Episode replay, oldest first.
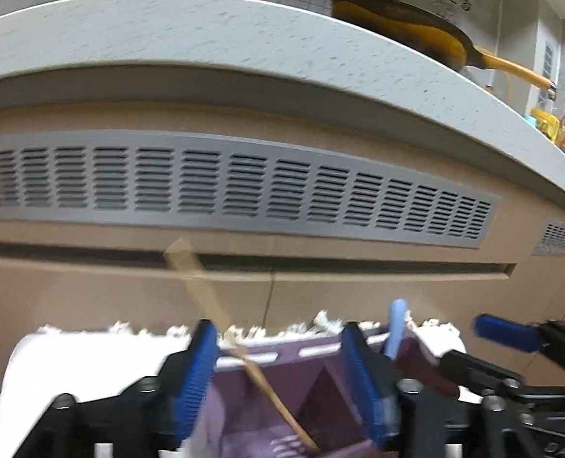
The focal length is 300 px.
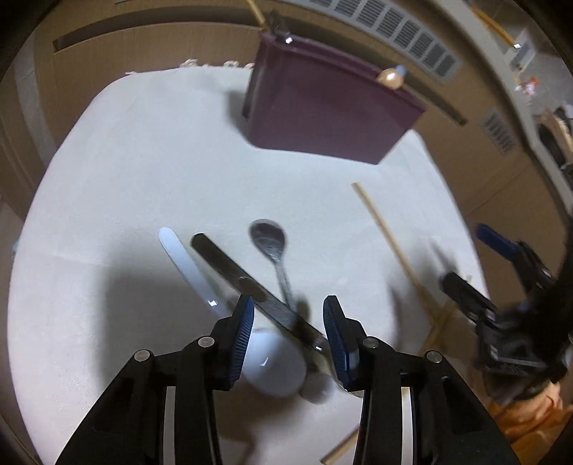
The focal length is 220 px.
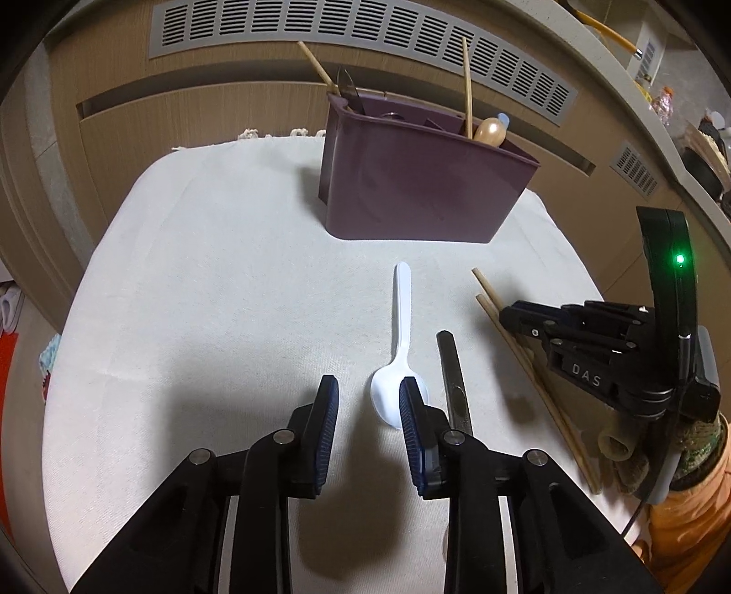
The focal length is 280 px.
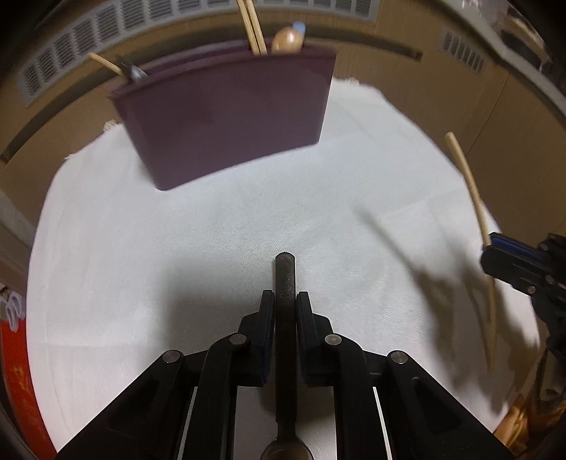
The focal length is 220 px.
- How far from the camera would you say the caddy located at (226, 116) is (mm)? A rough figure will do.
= 145
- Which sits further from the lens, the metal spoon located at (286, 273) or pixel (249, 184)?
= pixel (249, 184)
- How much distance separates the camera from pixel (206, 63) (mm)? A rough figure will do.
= 101
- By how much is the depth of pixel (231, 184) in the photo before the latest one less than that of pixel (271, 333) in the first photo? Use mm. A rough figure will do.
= 91
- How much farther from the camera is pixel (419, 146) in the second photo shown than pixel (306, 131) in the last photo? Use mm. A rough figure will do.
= 164
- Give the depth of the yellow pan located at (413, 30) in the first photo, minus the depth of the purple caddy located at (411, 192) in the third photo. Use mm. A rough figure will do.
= 177
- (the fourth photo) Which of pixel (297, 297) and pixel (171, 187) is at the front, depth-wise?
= pixel (297, 297)
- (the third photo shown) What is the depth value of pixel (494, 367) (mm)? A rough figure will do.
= 183
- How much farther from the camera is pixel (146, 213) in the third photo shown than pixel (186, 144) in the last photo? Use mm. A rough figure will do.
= 41
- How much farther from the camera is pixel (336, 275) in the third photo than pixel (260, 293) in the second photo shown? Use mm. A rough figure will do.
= 60
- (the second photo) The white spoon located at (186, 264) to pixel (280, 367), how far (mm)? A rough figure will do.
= 85
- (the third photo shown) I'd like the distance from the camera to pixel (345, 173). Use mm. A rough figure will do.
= 174
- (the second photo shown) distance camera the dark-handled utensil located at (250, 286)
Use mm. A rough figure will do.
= 135
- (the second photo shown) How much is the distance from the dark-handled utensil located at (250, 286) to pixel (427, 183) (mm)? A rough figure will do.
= 320
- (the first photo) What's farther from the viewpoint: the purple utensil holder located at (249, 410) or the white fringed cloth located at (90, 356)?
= white fringed cloth
